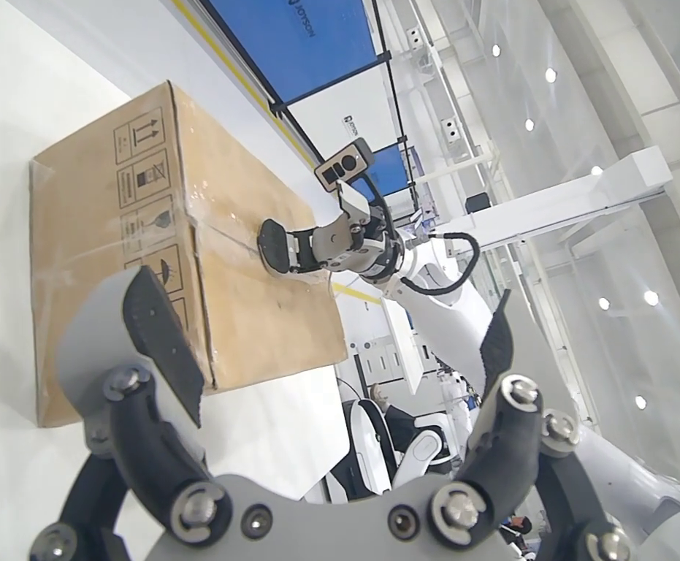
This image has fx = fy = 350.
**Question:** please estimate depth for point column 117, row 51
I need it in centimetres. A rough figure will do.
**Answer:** 132 cm.

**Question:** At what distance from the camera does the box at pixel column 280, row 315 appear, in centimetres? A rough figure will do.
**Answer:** 35 cm.

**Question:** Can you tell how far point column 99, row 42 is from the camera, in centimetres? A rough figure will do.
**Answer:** 123 cm.

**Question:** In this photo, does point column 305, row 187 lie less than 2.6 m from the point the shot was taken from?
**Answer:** Nope.

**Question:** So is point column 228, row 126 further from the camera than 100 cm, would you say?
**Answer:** Yep.

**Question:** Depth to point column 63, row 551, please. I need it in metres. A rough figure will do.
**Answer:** 0.06 m.

